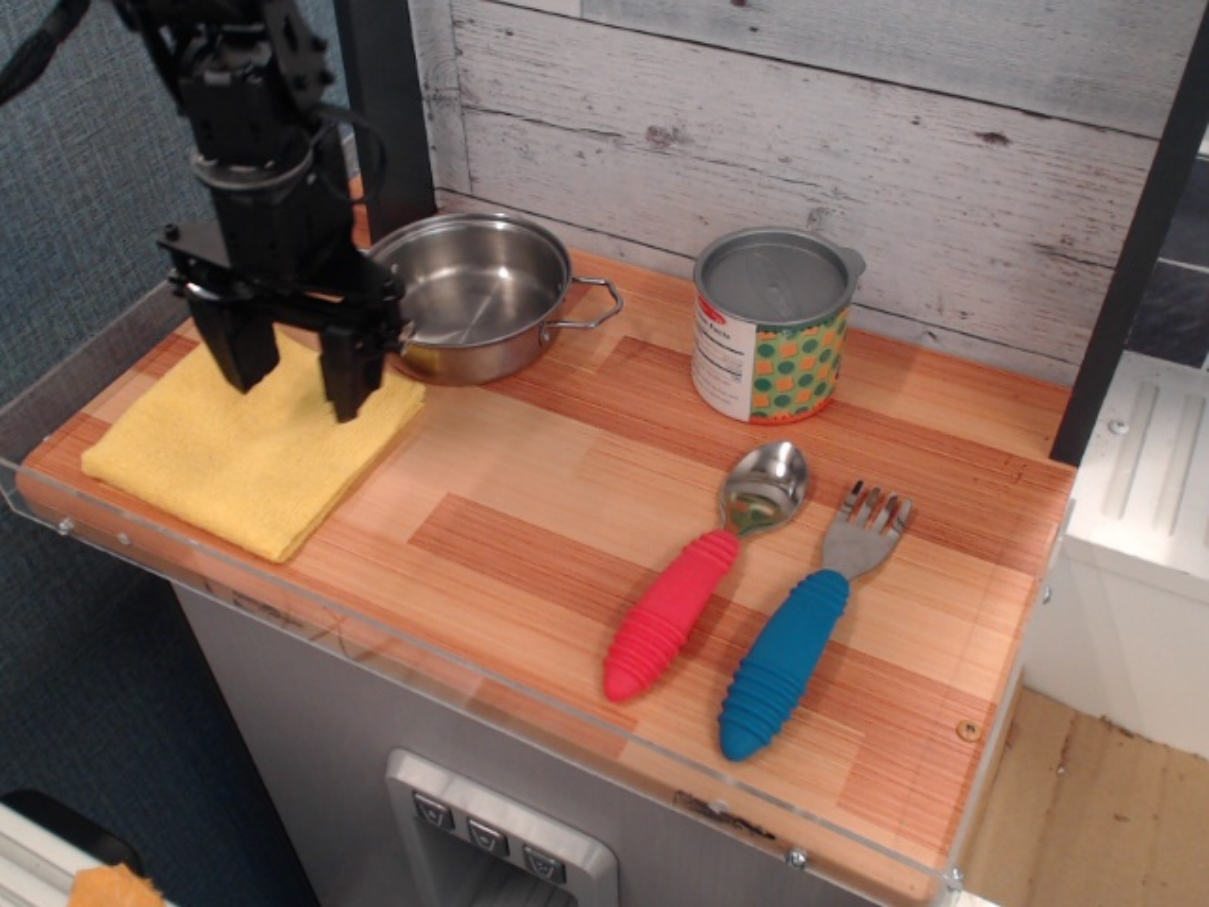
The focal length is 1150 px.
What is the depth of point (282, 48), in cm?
35.8
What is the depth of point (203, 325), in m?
0.451
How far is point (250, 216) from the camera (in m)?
0.404
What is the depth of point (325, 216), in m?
0.428
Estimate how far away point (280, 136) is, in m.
0.384
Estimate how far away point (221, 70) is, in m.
0.369
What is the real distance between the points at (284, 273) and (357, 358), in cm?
4.1
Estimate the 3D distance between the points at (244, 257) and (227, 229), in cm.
1.2
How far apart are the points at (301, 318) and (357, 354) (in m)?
0.029
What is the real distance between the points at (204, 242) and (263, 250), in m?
0.038
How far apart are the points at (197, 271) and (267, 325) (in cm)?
4.2
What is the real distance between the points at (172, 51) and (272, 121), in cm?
4.1
